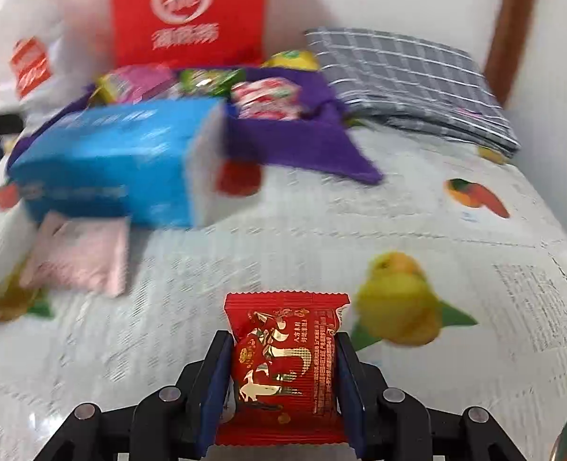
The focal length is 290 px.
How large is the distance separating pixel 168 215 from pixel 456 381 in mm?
186

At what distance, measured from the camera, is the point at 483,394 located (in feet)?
0.345

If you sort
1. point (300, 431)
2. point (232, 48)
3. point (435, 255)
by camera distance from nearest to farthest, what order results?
point (300, 431)
point (435, 255)
point (232, 48)

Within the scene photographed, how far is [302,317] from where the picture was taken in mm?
106

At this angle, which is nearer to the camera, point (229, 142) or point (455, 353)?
point (455, 353)

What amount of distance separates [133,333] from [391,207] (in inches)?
7.42

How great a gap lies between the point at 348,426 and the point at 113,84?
31.7 centimetres

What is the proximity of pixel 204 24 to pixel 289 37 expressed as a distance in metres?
0.176

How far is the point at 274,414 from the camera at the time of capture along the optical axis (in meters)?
0.085

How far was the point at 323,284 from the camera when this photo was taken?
0.153 meters

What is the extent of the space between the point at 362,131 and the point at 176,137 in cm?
22.1

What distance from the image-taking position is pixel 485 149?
34.9cm

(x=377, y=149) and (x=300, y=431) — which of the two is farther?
(x=377, y=149)

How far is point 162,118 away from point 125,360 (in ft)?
0.456

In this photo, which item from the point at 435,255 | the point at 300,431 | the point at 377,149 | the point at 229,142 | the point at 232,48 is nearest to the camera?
the point at 300,431

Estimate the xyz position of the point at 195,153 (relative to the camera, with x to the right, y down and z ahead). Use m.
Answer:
(-0.050, -0.046, 0.160)

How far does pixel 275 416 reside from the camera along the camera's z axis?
0.085 meters

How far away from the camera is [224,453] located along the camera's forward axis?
0.087 m

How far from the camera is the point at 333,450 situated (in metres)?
0.090

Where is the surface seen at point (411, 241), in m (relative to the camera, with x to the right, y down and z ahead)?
(0.086, 0.006, 0.183)

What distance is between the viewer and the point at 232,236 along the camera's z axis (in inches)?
6.84

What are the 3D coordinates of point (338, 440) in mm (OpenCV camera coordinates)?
(19, 71, 80)
